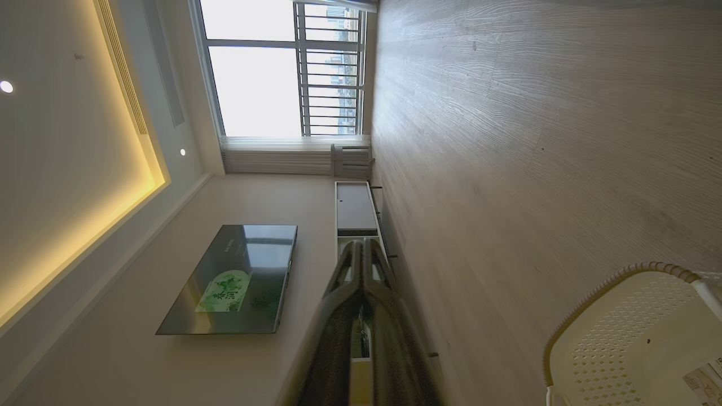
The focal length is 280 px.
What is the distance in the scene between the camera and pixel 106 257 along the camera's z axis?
2.332 meters

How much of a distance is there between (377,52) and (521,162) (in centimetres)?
284.9

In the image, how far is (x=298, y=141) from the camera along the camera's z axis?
3918 mm

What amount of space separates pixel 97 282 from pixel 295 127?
9.220 ft

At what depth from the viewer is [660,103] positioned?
39.9 cm

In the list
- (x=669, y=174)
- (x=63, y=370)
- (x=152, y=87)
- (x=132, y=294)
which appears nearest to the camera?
(x=669, y=174)

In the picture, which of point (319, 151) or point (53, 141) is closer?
point (53, 141)

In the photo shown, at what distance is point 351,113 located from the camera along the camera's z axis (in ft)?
12.586

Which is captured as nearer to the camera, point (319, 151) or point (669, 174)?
point (669, 174)

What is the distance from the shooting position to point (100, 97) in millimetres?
2541

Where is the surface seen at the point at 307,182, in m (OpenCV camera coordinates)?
(-0.683, -0.252, 3.629)

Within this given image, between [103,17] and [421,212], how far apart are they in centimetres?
336.0

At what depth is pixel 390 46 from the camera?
94.16 inches

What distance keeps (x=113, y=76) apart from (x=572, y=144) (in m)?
3.753

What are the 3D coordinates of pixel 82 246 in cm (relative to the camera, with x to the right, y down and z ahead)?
(-229.7, 35.9, 222.2)

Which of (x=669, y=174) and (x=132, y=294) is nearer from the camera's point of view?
(x=669, y=174)

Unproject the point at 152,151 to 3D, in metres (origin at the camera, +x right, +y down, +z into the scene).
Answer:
(-2.287, -0.564, 3.026)

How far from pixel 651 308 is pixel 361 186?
2.427 m

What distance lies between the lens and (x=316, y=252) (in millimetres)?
2451

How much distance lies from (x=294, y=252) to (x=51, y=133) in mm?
2138

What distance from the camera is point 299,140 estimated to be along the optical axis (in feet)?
12.850

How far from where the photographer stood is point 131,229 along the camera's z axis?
8.642 ft

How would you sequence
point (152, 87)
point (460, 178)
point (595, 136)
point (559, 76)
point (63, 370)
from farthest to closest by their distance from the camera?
point (152, 87)
point (63, 370)
point (460, 178)
point (559, 76)
point (595, 136)
